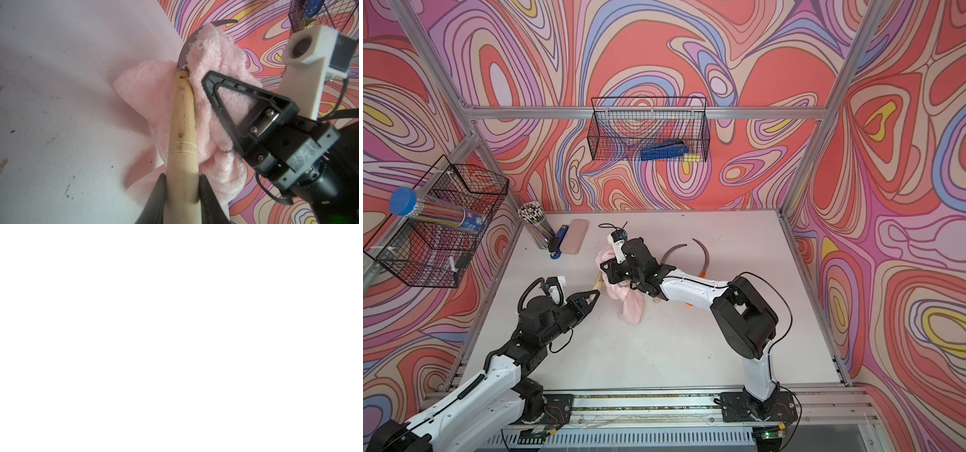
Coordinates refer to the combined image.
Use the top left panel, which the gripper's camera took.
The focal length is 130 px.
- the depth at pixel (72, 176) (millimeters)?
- 145 mm
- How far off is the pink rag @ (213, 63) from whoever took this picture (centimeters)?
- 12.3 cm
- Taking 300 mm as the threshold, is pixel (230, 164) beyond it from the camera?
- no
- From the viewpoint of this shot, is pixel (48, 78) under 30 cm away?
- yes
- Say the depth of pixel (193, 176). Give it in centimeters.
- 8.7 cm
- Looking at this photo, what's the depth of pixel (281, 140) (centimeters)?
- 11.0 cm
